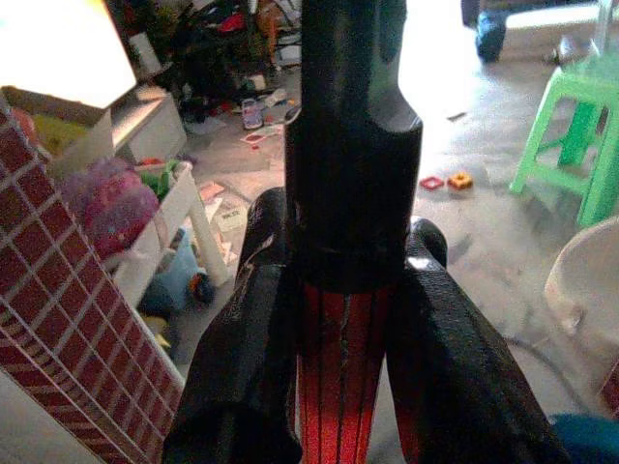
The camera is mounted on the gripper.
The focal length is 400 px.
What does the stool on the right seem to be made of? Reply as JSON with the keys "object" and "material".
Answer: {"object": "stool", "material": "plastic"}
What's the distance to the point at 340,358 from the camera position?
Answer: about 8.0 centimetres
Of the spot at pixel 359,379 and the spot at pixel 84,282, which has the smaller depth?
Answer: the spot at pixel 359,379
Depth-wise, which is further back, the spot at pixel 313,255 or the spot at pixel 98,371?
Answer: the spot at pixel 98,371
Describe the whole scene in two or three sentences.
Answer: A black gripper with something red between its fingers fills the middle of the view, above a grey floor in a cluttered room. Papers and small items are scattered on the floor, with a white shelf-like unit holding colourful things on the left and a green stool on the right. Bright light comes in at the top of the picture.
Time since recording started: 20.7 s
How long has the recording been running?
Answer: 20.7 seconds
